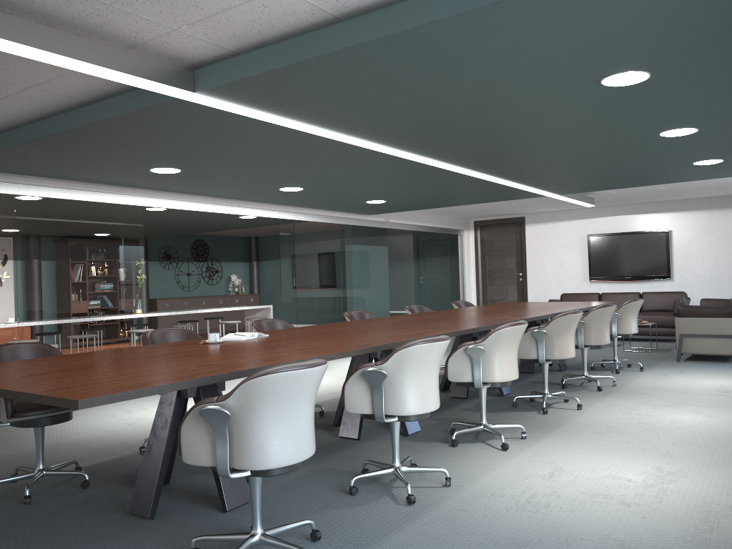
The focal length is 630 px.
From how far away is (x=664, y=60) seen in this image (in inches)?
117

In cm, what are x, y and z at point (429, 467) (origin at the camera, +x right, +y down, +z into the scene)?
(32, 97, 317)

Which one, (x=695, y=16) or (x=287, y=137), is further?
(x=287, y=137)

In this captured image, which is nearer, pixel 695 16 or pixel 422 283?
pixel 695 16

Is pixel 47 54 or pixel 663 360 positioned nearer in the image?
pixel 47 54

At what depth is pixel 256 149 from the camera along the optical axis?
466 centimetres

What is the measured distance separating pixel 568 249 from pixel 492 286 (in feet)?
5.38

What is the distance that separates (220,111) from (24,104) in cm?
130

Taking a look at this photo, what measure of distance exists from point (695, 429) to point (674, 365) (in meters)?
3.10

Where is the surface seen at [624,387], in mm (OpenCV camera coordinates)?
(2351, 1024, 5768)

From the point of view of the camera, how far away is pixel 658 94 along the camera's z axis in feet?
11.6

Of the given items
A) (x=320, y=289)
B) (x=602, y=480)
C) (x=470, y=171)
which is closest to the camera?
(x=602, y=480)

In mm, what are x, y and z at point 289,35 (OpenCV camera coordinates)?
(-357, -1110, 2942)

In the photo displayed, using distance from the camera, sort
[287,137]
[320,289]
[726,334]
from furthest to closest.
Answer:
[320,289] → [726,334] → [287,137]

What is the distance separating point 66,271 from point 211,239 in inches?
356

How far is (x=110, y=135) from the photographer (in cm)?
408

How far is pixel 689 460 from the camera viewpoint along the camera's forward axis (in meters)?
3.48

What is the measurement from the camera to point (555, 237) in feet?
37.6

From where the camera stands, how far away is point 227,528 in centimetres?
272

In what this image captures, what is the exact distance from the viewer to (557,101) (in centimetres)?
364

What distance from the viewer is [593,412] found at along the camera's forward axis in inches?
187

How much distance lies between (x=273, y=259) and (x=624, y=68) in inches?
508

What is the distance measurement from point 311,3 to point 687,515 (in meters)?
2.67
